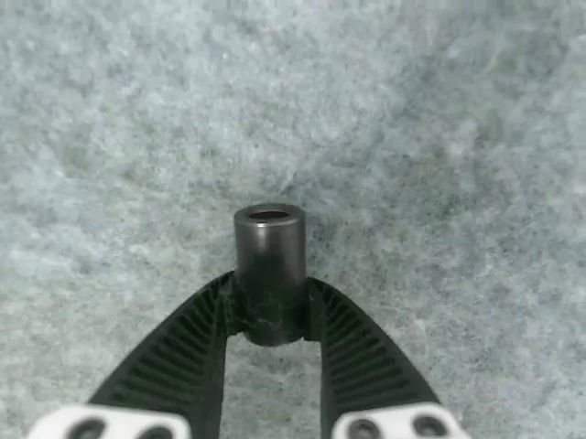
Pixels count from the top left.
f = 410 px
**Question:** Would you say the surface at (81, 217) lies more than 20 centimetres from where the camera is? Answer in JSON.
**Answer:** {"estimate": false}

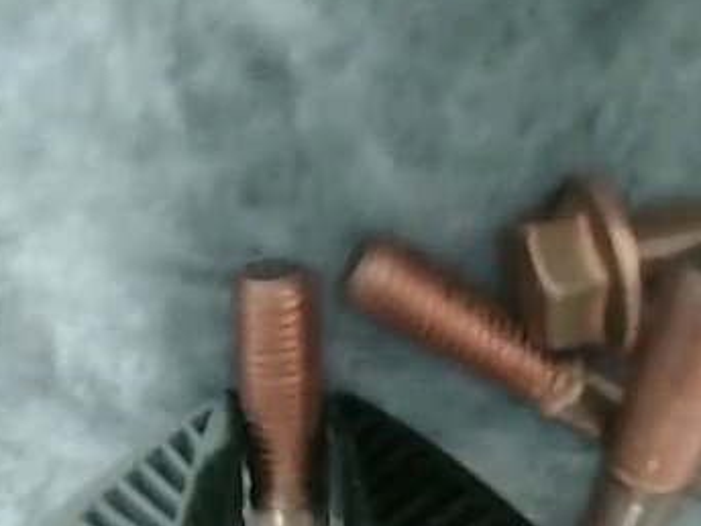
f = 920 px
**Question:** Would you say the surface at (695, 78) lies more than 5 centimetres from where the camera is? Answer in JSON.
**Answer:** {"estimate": true}

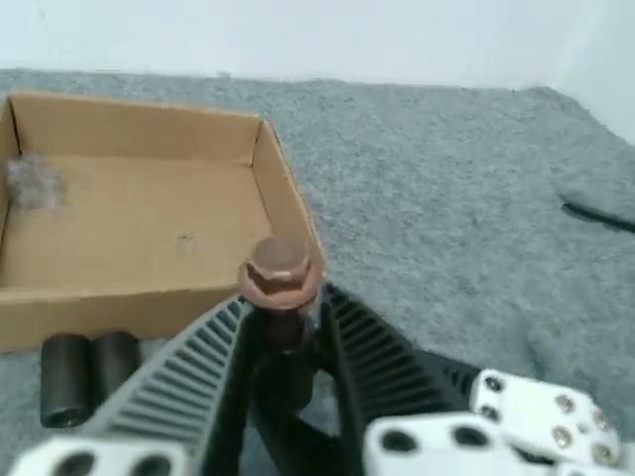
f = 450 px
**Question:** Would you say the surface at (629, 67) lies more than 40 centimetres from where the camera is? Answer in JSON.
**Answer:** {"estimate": true}

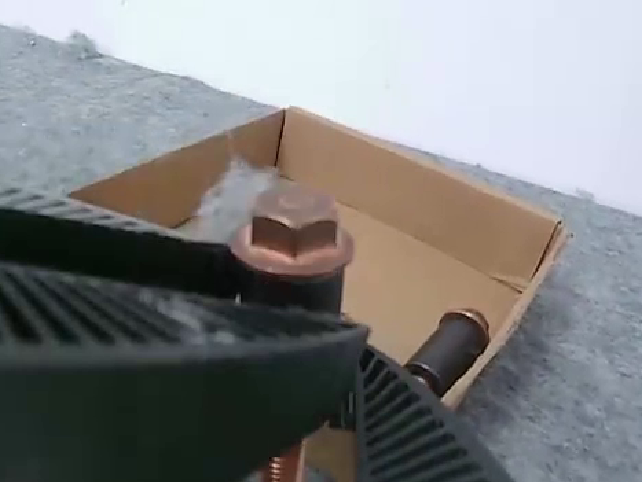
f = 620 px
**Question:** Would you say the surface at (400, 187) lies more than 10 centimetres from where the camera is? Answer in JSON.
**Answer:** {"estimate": true}

